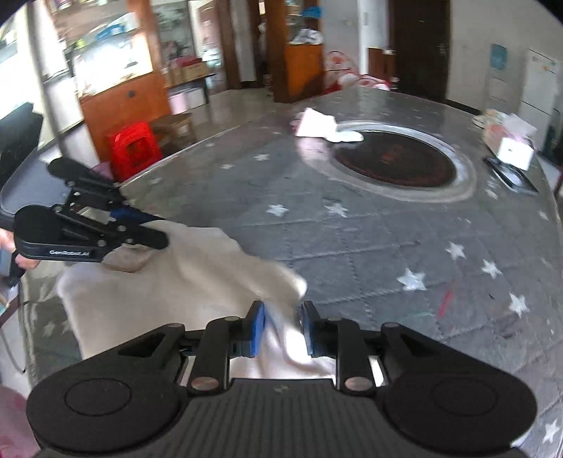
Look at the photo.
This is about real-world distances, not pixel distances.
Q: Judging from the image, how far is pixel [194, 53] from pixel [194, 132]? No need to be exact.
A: 3.0 m
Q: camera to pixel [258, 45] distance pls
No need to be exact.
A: 3.3 m
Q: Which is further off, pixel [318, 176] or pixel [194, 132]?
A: pixel [194, 132]
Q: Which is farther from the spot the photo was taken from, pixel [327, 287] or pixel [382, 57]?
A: pixel [382, 57]
